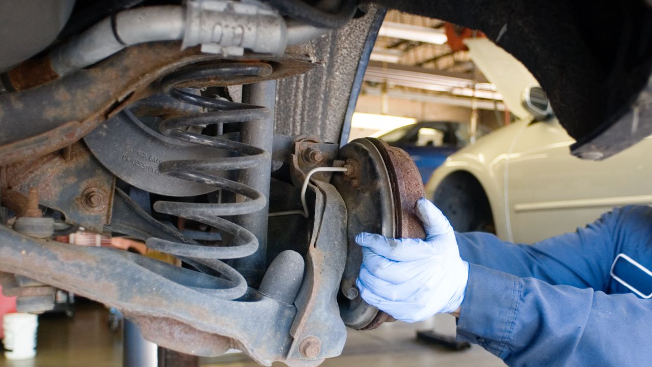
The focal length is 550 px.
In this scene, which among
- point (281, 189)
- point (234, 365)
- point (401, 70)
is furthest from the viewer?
point (401, 70)

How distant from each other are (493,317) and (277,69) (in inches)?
25.8

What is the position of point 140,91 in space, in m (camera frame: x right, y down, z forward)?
(-0.29, -0.14, 0.86)

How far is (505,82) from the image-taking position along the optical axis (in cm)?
300

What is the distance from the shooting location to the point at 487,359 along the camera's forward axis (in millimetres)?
2879

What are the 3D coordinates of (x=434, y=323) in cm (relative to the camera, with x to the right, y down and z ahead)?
(73, 93, 365)

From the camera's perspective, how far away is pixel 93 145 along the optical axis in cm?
103

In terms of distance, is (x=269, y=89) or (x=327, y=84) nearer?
(x=269, y=89)

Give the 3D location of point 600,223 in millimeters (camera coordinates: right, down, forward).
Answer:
(814, 119, 1624)

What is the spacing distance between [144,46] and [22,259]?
1.16ft

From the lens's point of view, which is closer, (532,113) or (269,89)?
(269,89)

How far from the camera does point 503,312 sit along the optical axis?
3.64 feet

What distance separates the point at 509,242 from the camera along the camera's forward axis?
162 cm

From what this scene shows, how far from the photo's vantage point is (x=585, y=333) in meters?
1.11

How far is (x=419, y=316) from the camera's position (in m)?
1.08

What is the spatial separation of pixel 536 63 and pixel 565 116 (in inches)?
3.4

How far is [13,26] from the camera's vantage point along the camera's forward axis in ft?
2.21

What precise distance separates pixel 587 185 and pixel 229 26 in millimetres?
2135

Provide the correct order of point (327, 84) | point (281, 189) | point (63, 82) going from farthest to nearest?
point (327, 84)
point (281, 189)
point (63, 82)

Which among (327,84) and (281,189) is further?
(327,84)

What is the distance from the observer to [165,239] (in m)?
1.17

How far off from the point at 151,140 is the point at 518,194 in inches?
83.5

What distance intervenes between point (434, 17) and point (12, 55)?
1.92 feet
